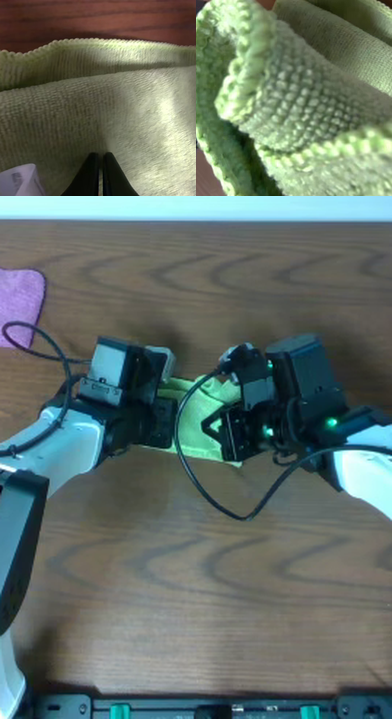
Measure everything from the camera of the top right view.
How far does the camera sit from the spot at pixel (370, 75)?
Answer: 16 centimetres
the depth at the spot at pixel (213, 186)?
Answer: 21 centimetres
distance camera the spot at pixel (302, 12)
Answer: 19 centimetres
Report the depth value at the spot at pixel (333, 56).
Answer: 18 centimetres
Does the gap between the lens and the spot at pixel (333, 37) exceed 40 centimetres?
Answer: Nope
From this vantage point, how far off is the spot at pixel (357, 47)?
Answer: 17 centimetres
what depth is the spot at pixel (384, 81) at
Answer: 16 centimetres
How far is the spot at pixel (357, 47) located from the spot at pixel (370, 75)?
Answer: 2 centimetres
